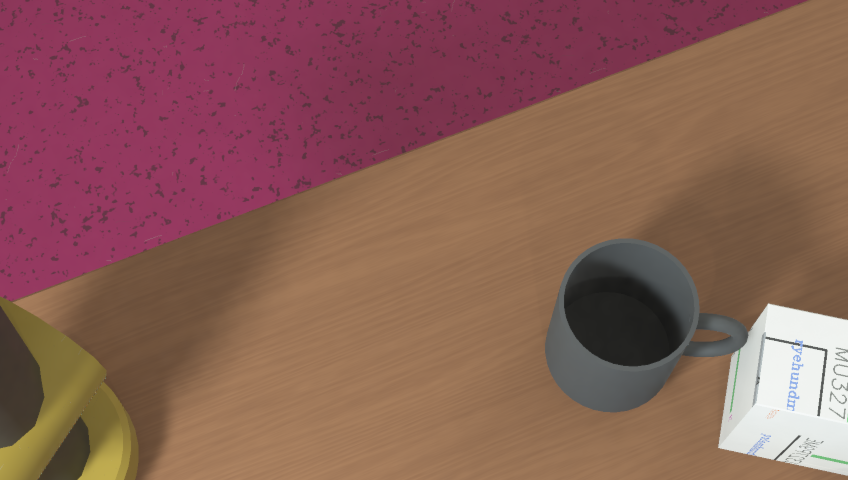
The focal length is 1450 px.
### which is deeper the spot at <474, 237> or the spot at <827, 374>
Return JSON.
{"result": "spot at <474, 237>"}

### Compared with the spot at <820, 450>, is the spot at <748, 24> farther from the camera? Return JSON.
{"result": true}

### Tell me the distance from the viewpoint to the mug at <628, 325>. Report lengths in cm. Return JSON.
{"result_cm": 93.8}

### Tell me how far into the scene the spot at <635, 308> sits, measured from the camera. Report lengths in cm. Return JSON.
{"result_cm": 94.3}

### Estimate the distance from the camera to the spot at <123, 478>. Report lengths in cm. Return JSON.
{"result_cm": 87.1}

